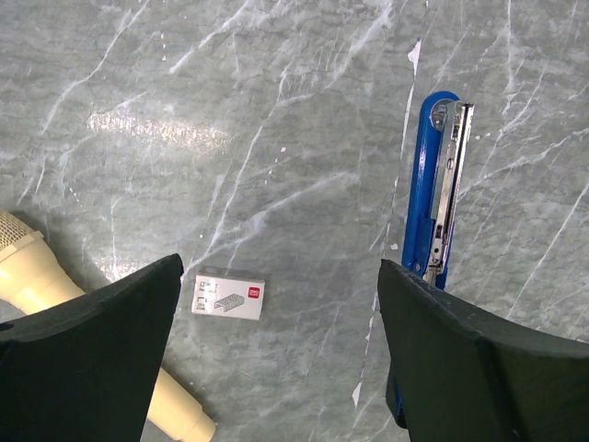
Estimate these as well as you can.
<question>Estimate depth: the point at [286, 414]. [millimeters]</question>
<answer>Approximately 320 mm.</answer>
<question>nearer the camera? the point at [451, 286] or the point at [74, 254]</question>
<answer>The point at [74, 254] is closer.</answer>
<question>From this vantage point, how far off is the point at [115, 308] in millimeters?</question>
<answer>94 mm or so.</answer>
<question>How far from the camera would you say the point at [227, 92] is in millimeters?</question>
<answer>That's 278 mm.</answer>
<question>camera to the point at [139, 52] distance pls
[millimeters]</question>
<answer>About 264 mm from the camera.</answer>
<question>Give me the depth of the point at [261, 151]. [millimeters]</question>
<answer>288 mm.</answer>
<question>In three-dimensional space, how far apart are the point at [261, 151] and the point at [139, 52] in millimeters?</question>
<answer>Around 115 mm.</answer>
